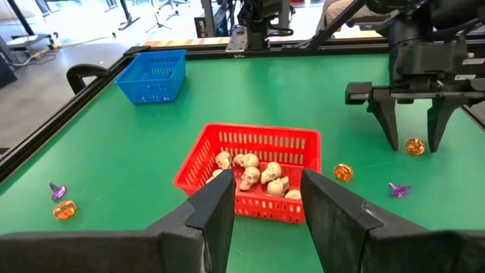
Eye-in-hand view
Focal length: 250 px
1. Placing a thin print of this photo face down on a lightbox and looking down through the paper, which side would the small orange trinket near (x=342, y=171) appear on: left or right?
left
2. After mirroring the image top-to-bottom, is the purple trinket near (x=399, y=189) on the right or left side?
right
